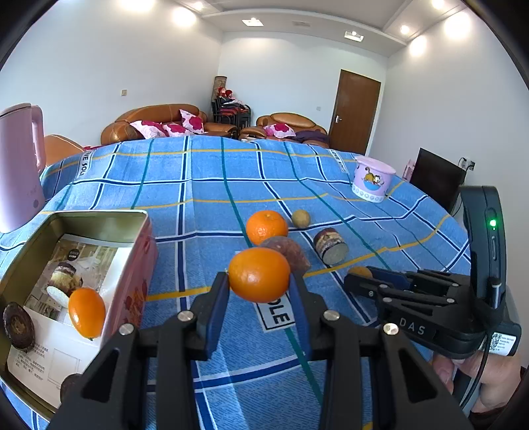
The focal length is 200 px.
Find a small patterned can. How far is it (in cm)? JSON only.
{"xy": [331, 248], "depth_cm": 20.3}
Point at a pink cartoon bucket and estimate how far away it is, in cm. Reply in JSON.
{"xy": [373, 175], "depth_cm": 37.1}
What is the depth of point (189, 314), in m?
0.077
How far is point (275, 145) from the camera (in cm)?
44.4
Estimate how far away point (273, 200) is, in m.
0.326
